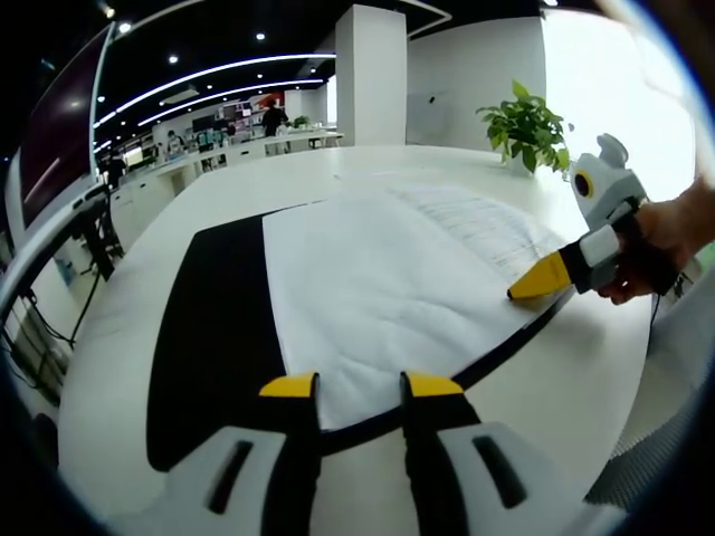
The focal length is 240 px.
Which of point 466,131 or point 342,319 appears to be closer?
point 342,319

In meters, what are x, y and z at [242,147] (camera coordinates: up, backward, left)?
(1.149, -1.843, 1.122)

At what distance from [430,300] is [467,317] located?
0.099 ft

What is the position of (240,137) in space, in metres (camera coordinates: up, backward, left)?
(2.132, -3.074, 1.957)

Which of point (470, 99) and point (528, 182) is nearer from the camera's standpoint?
point (528, 182)

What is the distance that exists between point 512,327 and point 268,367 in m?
0.16

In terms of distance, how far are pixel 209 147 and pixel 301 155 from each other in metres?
4.98

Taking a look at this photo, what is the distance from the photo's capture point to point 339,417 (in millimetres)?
103

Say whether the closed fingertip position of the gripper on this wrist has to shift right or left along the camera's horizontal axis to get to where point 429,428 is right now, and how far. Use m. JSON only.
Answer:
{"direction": "right", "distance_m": 0.019}

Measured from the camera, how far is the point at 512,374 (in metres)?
0.12

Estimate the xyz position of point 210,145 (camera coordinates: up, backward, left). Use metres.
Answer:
(2.720, -3.942, 3.329)

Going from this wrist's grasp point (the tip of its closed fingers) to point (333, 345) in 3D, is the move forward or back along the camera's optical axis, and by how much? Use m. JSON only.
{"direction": "forward", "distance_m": 0.024}

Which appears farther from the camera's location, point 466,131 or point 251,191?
point 466,131

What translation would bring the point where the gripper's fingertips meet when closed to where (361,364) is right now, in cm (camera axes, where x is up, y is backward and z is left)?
(0.2, -1.3, 0.3)

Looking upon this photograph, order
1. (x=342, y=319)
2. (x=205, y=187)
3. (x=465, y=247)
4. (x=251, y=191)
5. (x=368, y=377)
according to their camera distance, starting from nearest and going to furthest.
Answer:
(x=368, y=377) < (x=342, y=319) < (x=465, y=247) < (x=251, y=191) < (x=205, y=187)

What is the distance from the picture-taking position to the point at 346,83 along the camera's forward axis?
2226 millimetres

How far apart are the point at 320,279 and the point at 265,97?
7249 millimetres

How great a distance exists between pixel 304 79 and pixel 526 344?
7502 millimetres

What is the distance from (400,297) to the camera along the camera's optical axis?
170 millimetres

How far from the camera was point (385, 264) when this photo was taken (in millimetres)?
205

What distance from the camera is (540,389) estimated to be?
10.2 cm

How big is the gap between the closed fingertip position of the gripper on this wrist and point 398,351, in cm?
2.8

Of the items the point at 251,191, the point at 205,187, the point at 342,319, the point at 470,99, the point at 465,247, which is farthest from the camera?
the point at 470,99

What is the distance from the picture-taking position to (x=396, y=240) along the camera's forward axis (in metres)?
0.24

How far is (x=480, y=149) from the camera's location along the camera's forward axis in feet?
7.58

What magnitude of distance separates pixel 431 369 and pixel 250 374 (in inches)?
4.28

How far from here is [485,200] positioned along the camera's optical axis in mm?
337
